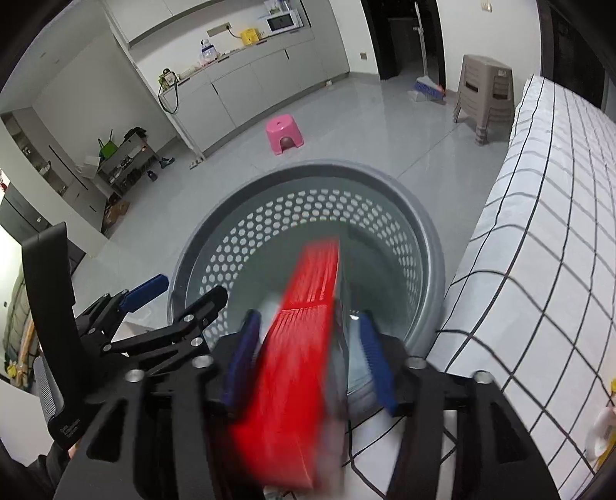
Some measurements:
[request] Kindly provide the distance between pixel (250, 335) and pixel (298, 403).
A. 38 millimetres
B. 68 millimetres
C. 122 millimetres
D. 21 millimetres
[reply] A
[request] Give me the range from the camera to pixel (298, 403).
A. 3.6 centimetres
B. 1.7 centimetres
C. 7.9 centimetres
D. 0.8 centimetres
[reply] C
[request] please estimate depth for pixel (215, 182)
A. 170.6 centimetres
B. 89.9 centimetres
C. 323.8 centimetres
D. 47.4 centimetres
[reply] A
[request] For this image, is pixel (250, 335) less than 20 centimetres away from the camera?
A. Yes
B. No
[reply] A
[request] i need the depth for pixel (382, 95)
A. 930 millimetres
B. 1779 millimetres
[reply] B
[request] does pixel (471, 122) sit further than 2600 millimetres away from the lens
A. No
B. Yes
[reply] A
